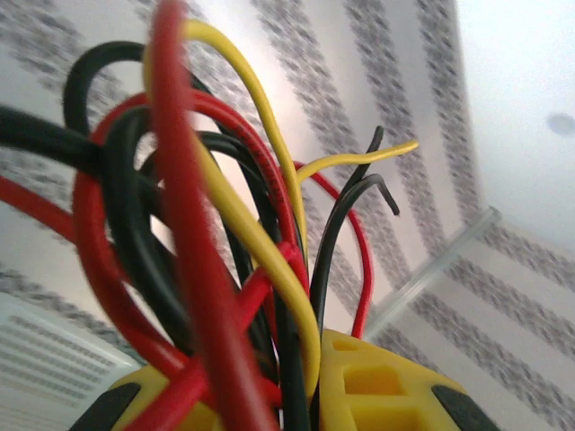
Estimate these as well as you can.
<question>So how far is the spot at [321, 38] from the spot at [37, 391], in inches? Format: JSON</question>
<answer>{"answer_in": 25.2}</answer>
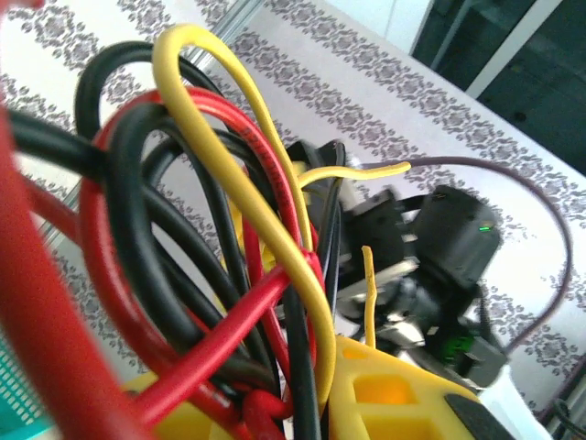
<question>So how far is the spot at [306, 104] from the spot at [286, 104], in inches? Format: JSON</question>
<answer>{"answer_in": 1.7}</answer>
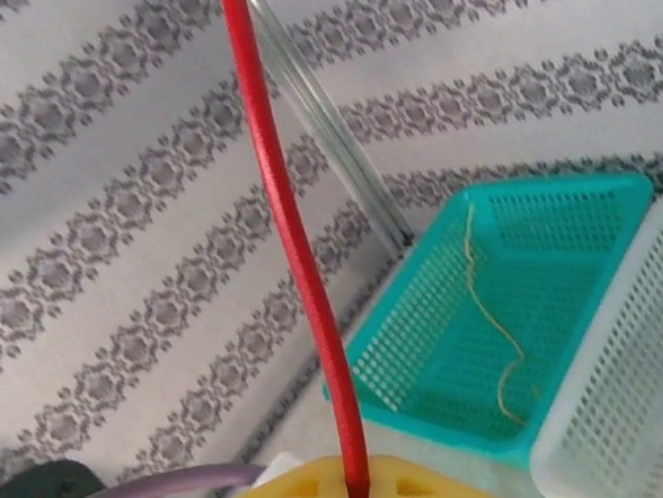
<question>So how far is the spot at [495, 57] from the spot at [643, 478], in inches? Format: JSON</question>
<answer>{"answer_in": 18.0}</answer>
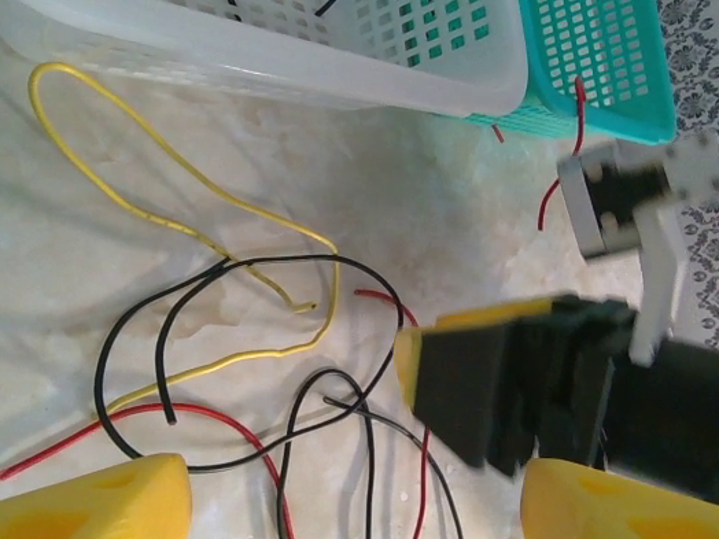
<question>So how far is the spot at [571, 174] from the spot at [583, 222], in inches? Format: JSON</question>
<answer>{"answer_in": 0.7}</answer>
